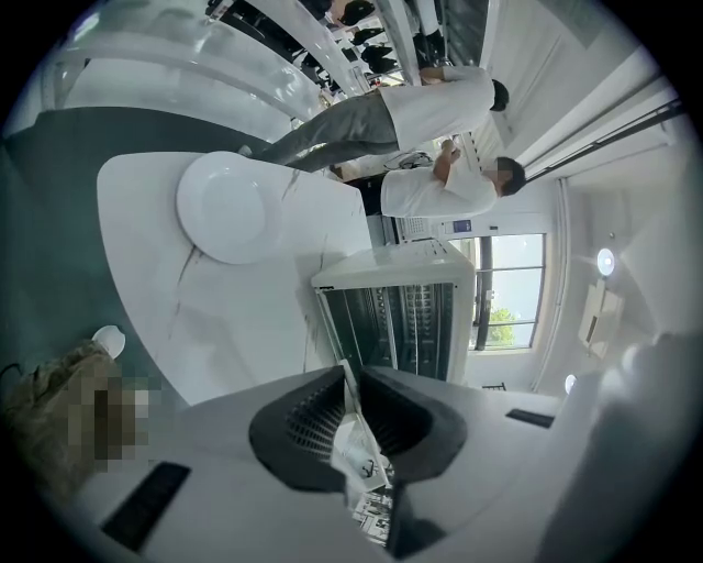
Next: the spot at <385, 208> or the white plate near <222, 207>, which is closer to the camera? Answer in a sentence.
It's the white plate near <222, 207>.

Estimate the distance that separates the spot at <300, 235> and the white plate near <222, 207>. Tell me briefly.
Straight line: 15.0 cm.

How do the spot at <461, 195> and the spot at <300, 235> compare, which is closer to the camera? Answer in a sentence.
I'd say the spot at <300, 235>.

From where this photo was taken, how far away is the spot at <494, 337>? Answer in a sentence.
The spot at <494, 337> sits about 391.5 cm away.

